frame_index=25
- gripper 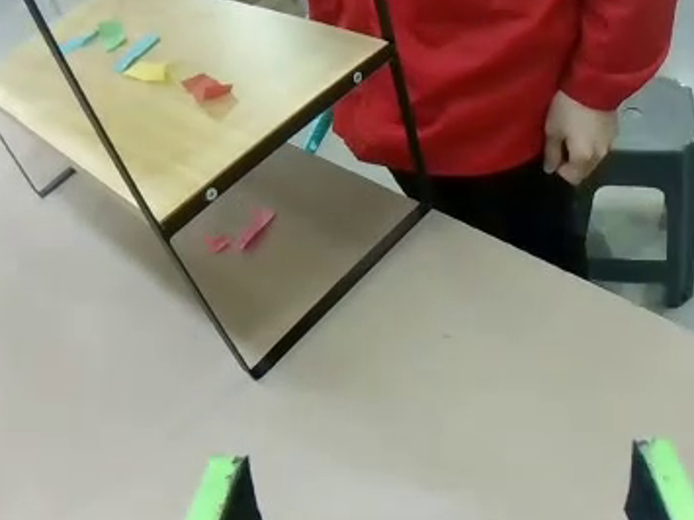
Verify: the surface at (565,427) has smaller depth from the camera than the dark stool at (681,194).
Yes.
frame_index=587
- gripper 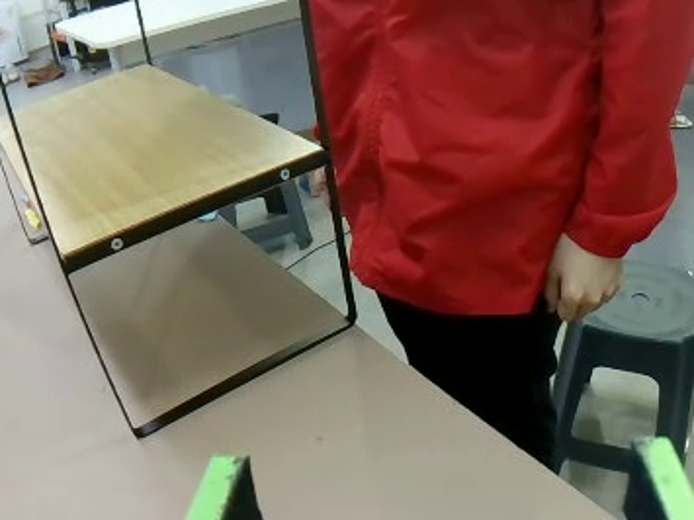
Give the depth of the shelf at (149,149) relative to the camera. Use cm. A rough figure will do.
56
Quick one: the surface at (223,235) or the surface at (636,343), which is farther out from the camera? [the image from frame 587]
surface at (636,343)
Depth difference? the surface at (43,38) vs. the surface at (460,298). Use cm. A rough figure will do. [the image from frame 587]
481
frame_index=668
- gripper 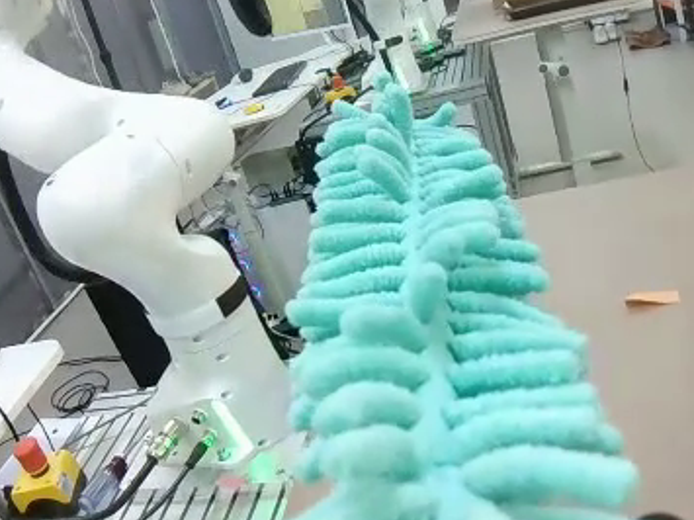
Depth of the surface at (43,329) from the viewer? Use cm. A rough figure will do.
351
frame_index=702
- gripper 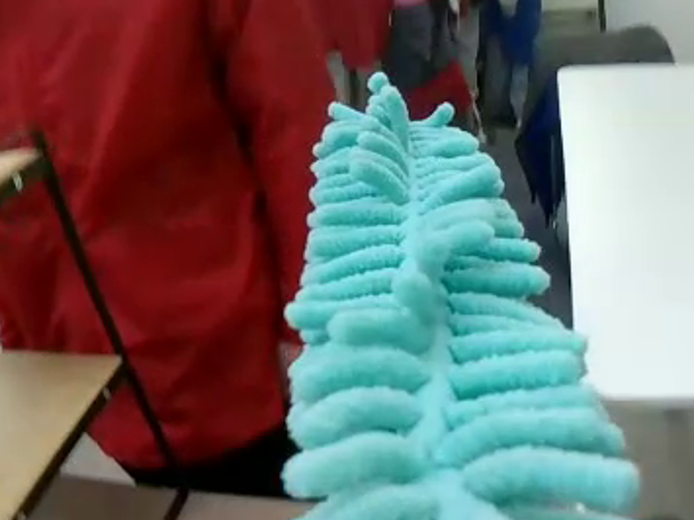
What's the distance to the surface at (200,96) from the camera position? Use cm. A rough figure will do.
67
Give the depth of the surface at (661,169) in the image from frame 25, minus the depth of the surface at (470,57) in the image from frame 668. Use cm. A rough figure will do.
-113
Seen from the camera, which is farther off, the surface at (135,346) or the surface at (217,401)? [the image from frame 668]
surface at (135,346)
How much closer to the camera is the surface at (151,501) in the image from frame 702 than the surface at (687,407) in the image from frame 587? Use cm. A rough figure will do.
62
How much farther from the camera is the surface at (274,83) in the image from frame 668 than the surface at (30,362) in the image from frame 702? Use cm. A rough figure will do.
211
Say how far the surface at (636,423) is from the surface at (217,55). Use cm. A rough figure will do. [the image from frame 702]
141
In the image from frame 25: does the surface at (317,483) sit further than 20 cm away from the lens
Yes.
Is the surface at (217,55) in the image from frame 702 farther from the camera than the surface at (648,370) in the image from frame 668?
Yes.
